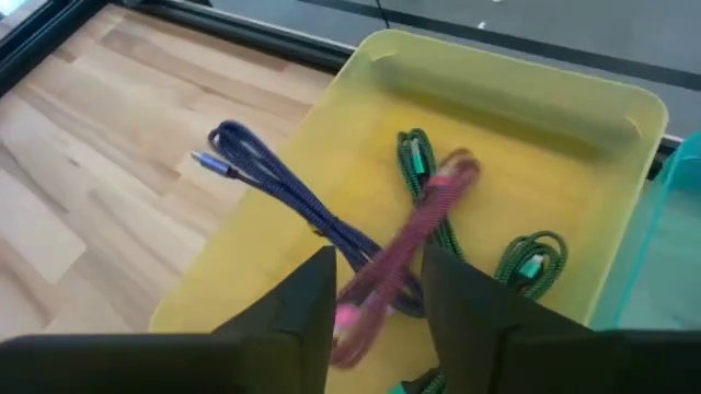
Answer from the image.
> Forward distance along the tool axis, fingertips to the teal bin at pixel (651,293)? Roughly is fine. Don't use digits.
Seventy-five millimetres.
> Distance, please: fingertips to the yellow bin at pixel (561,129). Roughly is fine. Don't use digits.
One hundred ninety-eight millimetres.
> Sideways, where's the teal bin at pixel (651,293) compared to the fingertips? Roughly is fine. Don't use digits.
One hundred sixty-three millimetres to the right.
